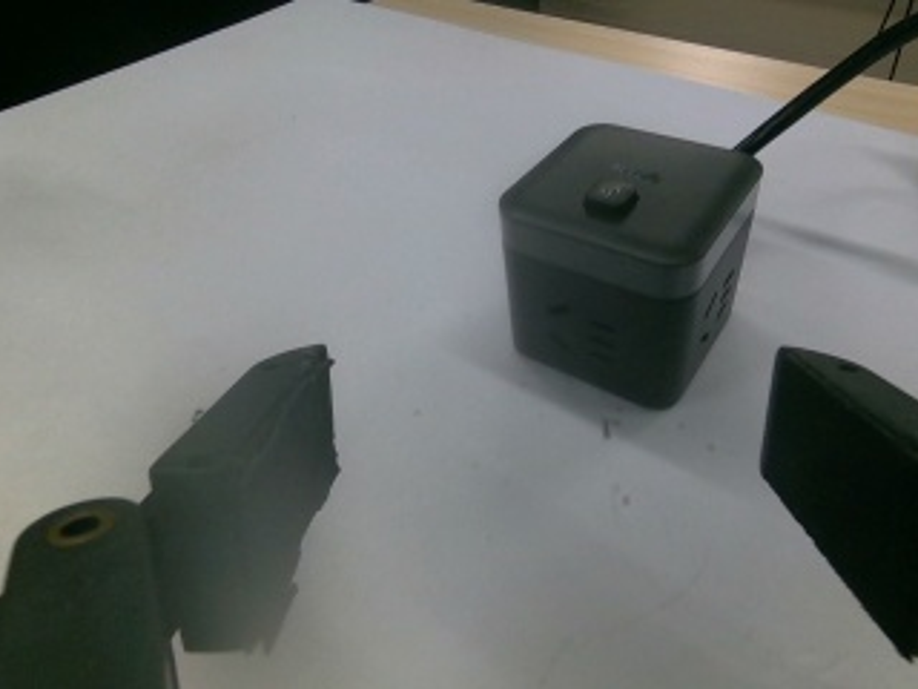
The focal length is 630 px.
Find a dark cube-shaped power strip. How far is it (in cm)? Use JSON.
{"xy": [629, 259], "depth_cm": 15.5}
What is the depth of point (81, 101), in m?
0.412
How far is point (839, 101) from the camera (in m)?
0.348
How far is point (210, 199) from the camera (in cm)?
30.4
